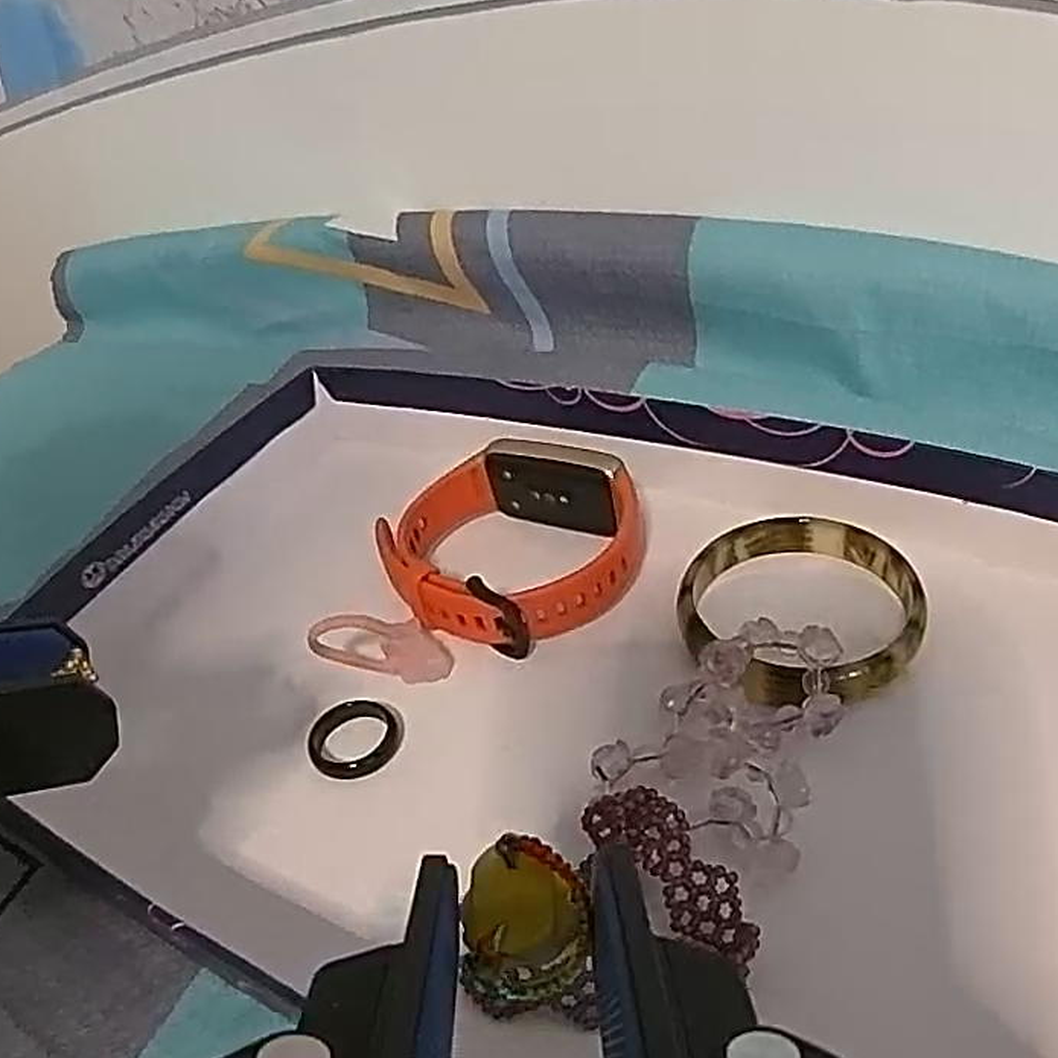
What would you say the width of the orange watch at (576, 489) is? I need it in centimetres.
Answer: 6.8 centimetres
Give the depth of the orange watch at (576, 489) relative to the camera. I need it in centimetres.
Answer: 25.3 centimetres
